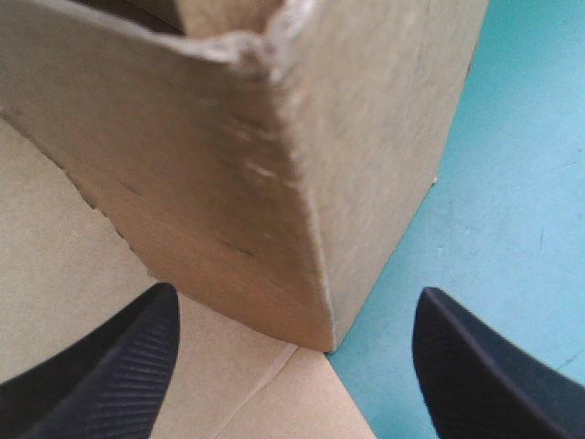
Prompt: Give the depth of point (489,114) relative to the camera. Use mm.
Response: ~247 mm

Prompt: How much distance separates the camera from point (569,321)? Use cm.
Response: ~19.6 cm

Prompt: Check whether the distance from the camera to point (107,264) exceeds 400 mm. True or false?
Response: False

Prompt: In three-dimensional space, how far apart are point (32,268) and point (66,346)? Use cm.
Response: ~4.7 cm

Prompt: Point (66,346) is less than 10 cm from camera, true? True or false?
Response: False

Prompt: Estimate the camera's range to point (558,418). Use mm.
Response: ~65 mm

